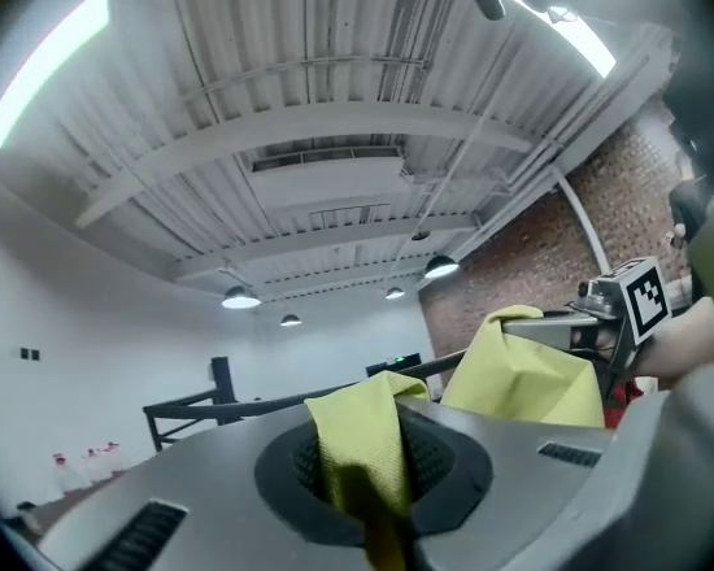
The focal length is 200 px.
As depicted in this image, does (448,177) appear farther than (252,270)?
No

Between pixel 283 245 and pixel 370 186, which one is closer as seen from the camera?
pixel 370 186

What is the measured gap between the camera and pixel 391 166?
1.686 meters

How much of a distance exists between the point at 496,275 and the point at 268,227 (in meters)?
3.971

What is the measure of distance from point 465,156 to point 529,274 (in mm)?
2028

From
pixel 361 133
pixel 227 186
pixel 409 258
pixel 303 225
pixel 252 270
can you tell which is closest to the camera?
pixel 361 133

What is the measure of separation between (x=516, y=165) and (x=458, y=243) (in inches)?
91.56

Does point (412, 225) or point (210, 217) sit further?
point (412, 225)

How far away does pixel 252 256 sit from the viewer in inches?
113.18

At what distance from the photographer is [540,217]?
203.8 centimetres

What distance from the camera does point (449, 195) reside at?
2763 millimetres

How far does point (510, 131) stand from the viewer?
143.1cm

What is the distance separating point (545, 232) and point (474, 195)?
130.6cm

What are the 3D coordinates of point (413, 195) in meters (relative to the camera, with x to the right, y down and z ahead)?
(0.810, -1.326, 2.651)

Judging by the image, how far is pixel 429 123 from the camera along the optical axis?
129.4 cm

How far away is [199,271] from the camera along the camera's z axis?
274.8 cm

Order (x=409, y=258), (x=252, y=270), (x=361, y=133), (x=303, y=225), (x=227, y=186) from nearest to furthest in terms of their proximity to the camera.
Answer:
(x=361, y=133), (x=227, y=186), (x=303, y=225), (x=252, y=270), (x=409, y=258)

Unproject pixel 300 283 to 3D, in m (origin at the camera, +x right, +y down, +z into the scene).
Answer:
(-1.407, -0.051, 4.815)

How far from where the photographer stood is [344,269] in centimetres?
496.2

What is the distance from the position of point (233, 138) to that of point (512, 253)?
3875mm

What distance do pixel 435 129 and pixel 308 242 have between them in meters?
2.259

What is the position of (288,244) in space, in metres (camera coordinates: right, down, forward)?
(-1.058, -0.634, 2.949)

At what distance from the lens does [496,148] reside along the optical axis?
72.01 inches
